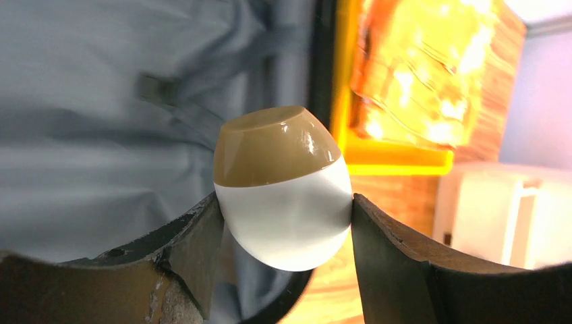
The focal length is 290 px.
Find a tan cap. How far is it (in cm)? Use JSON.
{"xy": [276, 145], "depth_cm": 11.0}
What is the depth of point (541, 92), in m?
0.685
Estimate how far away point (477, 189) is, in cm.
50.4
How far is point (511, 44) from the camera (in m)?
0.644
